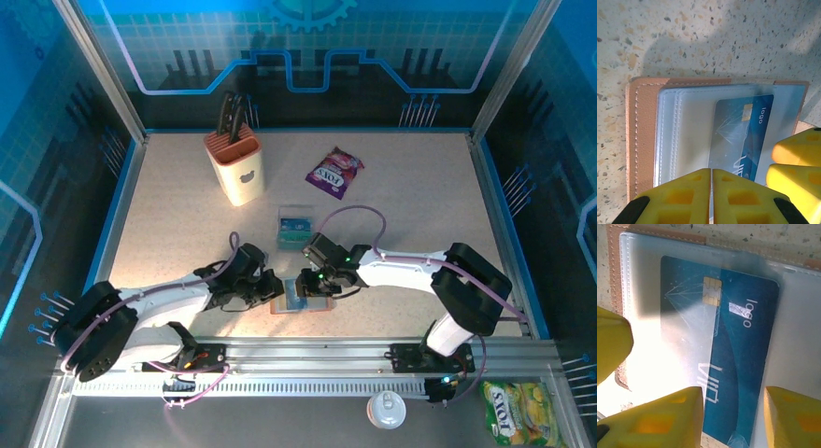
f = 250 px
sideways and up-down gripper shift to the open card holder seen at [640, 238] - left: 45 mm, then up: 49 mm
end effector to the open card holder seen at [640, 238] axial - 55 mm
